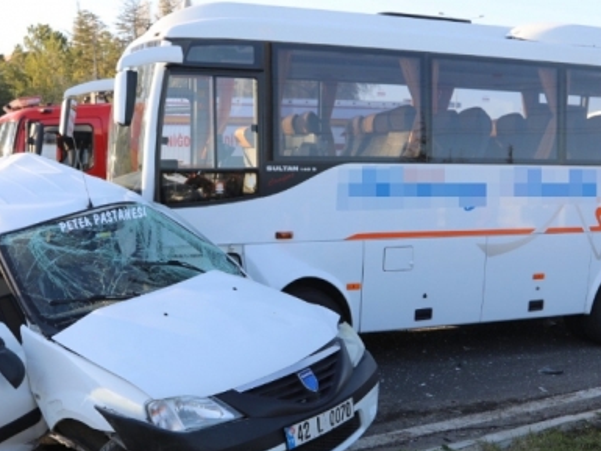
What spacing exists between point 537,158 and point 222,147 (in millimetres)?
3305

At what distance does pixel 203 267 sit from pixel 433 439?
1975 mm

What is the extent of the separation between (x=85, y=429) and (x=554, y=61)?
634 centimetres

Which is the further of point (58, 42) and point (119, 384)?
point (58, 42)

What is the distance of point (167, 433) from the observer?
13.0 feet

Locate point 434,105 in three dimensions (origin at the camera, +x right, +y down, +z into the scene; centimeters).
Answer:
(127, -114, 814)

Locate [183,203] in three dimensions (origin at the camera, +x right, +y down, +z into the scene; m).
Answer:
(-0.99, -0.18, 7.18)

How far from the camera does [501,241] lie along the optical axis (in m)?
8.42

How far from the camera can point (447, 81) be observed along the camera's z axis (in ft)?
27.0

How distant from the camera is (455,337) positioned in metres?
9.57

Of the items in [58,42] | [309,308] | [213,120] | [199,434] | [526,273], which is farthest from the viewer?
[58,42]

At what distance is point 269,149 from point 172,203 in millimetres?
979

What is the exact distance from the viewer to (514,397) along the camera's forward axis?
7.13 metres

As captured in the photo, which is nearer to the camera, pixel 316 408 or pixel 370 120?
pixel 316 408

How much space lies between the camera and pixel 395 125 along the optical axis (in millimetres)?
7971

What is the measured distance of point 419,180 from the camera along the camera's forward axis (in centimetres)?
801

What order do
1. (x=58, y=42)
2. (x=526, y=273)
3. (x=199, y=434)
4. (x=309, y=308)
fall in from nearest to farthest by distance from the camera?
(x=199, y=434), (x=309, y=308), (x=526, y=273), (x=58, y=42)

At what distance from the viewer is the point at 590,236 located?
8905 mm

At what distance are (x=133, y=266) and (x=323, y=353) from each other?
1471mm

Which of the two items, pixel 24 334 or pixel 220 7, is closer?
pixel 24 334

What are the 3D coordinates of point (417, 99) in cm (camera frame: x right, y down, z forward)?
(110, -119, 808)

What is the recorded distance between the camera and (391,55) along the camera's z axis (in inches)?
313

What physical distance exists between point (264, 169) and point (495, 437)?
10.1ft
